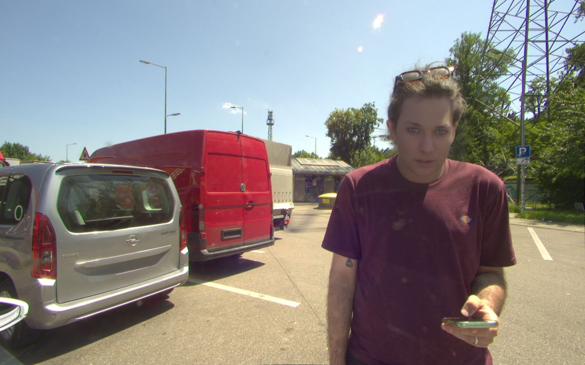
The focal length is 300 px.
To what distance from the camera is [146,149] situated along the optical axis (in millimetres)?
5962

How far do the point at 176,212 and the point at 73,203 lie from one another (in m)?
1.12

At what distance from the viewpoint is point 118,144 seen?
6751 mm

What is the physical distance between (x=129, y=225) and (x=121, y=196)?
0.33 metres

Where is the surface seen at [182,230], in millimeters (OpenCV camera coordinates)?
(-1415, 523, 3821)

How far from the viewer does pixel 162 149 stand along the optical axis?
221 inches

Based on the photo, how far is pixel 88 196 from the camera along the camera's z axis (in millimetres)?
3272

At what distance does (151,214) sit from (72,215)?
0.92 m

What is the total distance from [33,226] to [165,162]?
2901 millimetres

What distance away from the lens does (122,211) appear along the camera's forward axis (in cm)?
324

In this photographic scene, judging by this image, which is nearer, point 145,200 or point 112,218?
point 112,218

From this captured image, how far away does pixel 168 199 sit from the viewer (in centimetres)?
392

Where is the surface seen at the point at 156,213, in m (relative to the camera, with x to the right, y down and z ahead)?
(-1.68, 0.30, 3.68)

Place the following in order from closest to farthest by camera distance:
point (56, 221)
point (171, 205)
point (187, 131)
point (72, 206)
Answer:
point (56, 221) → point (72, 206) → point (171, 205) → point (187, 131)

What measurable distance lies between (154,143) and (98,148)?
8.34ft

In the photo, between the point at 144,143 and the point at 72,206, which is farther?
the point at 144,143

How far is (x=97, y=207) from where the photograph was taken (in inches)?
118

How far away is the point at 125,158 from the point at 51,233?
4.12 m

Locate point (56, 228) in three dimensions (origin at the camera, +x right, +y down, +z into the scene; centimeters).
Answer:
(-217, 36, 276)

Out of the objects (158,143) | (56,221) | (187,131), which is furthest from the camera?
(158,143)

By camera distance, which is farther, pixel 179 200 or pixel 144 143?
pixel 144 143

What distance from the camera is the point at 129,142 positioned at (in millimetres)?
6405

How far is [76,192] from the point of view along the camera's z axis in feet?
10.2
